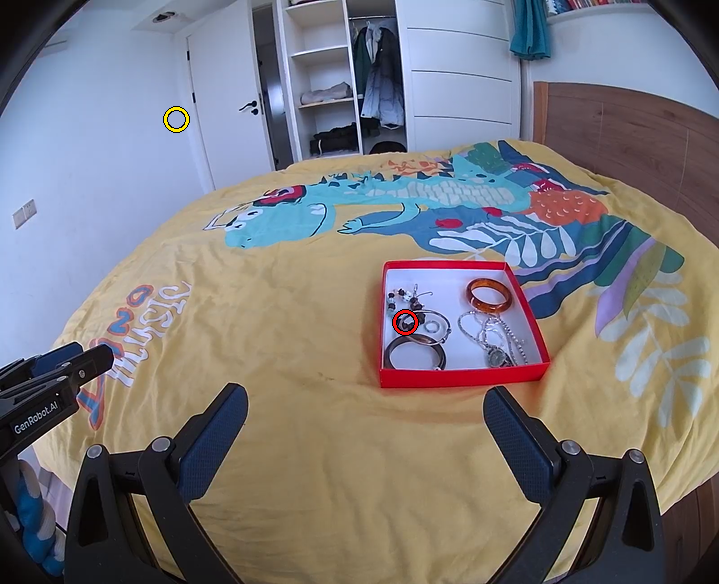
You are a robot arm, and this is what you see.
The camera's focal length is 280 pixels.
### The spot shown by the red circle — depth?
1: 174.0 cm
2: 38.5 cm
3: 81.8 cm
2: 38.5 cm

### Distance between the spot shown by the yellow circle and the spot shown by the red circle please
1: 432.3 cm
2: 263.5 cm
2: 263.5 cm

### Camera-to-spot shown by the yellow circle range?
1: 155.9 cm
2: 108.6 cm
1: 155.9 cm

